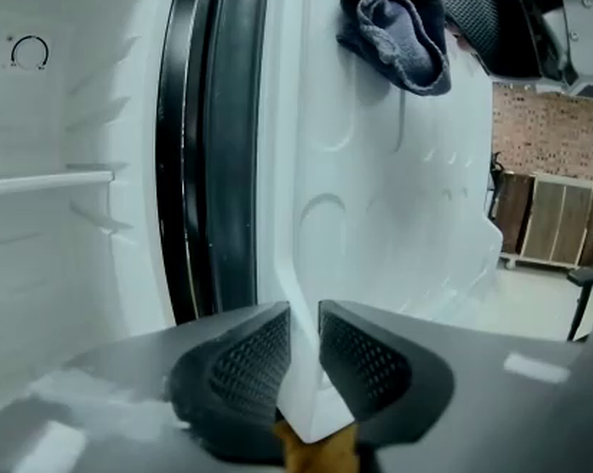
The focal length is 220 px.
Guess how far point x=375, y=15 is from the lens. In centimeters, please.
8.8 cm
From the camera's point of view, is the fridge door at x=385, y=208 or point x=155, y=138 farther away?
The fridge door at x=385, y=208
What's the distance from my viewpoint to point x=134, y=95 (centimeters)?
9.3 cm
